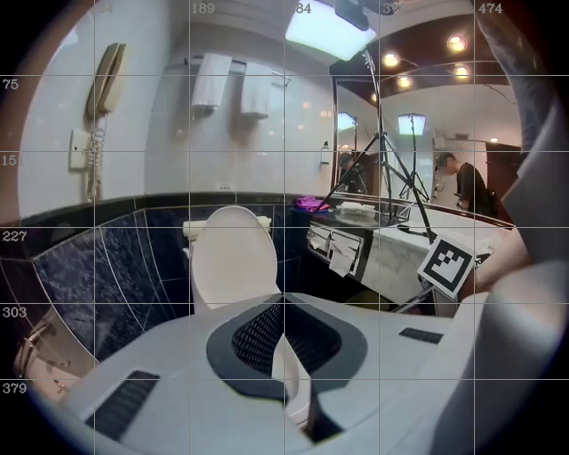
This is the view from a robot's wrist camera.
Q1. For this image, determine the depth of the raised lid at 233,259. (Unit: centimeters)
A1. 52.4 cm.

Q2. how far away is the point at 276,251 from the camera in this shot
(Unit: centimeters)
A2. 89.3 cm.

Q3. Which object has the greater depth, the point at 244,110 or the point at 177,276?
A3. The point at 177,276.

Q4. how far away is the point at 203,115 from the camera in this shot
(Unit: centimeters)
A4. 49.3 cm.

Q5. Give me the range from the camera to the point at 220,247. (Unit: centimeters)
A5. 49.8 cm.

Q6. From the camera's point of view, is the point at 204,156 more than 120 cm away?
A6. No.

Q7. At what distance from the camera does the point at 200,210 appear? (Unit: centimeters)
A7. 61.2 cm.

